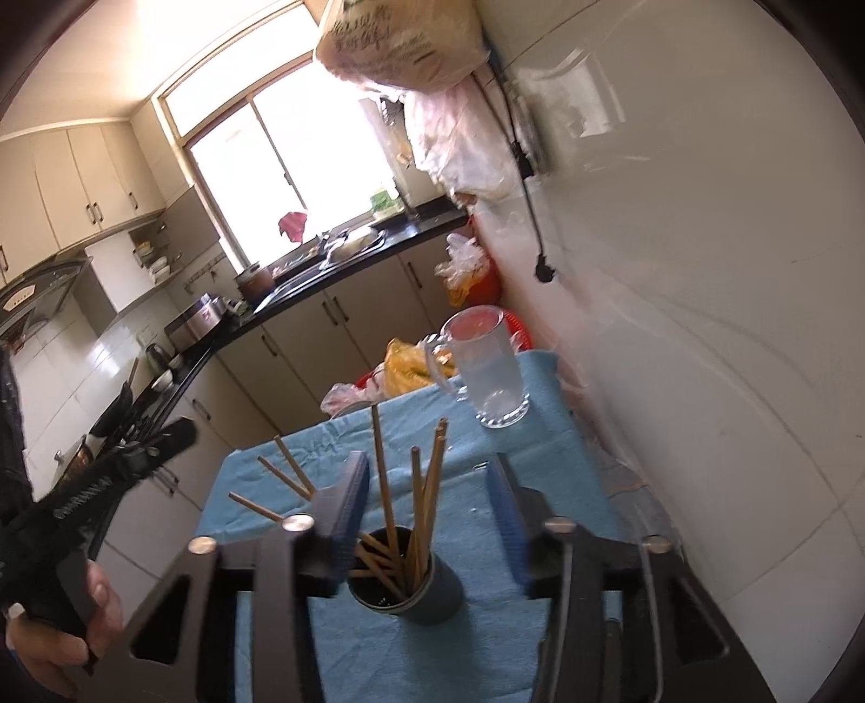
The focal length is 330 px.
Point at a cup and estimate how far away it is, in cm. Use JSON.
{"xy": [493, 406], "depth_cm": 44.1}
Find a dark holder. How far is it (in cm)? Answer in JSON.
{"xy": [439, 596], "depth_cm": 24.2}
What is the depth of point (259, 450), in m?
0.638
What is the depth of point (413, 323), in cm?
150.4
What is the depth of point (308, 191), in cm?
163.7
